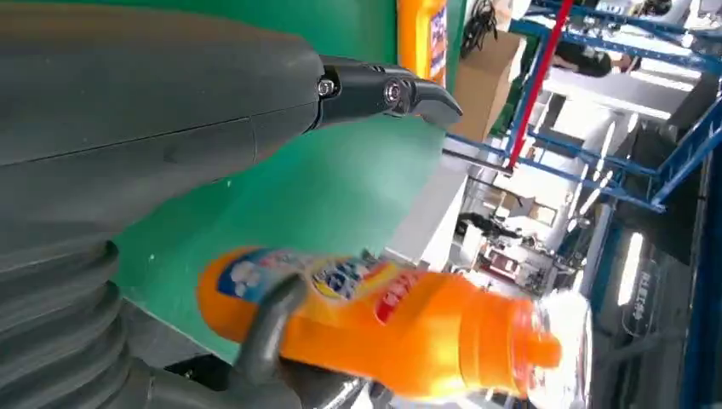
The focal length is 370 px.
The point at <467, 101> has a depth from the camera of 976 mm.
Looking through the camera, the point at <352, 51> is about 470 mm away.
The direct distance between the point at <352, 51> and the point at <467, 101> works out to 586 mm.
